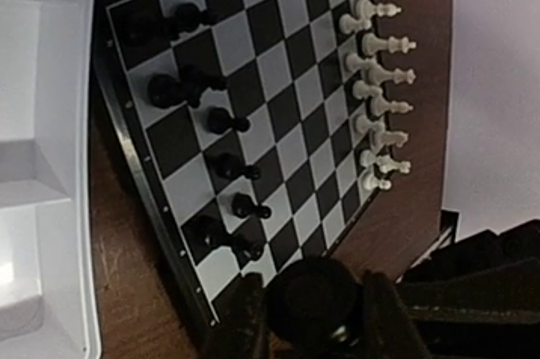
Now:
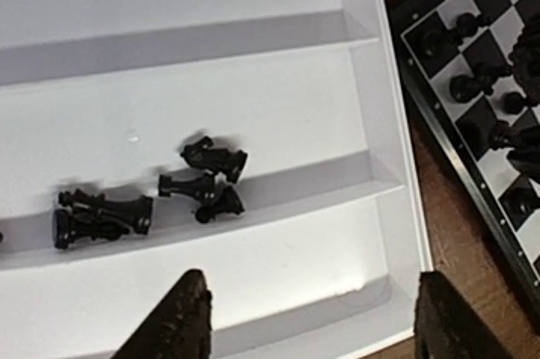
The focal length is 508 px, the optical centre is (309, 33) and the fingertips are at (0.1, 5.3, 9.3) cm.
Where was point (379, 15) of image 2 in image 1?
out of view
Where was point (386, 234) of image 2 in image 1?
[44, 252]
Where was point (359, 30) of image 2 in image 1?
out of view
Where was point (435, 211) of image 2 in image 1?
[104, 228]
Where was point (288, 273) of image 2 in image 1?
out of view
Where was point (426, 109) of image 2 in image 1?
[114, 105]
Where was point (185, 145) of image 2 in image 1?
out of view
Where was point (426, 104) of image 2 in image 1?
[115, 100]
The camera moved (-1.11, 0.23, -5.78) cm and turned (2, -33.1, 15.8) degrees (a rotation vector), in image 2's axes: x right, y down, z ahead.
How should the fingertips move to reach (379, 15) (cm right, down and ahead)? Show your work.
Match in image 1: out of view, so can't triangulate
Depth ~ 26.4 cm
Right of the camera = (x - centre x) * depth / focal length = (379 - 309) * 26.4 / 508 = 3.6 cm
Down from the camera = (y - centre y) * depth / focal length = (15 - 33) * 26.4 / 508 = -0.9 cm
Offset = (right, down, depth) - fingertips = (3.6, -0.9, 26.4) - (0.1, 5.3, 9.3) = (3.5, -6.2, 17.1) cm
Between the fingers? no
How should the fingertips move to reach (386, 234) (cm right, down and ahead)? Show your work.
Match in image 1: (44, 252)
Lens distortion: too large to triangulate
Depth ~ 27.6 cm
Right of the camera ~ 4.5 cm
Down from the camera ~ 11.6 cm
Offset = (right, down, depth) - fingertips = (4.5, 11.6, 27.6) - (0.1, 5.3, 9.3) = (4.4, 6.3, 18.3) cm
Between the fingers? no
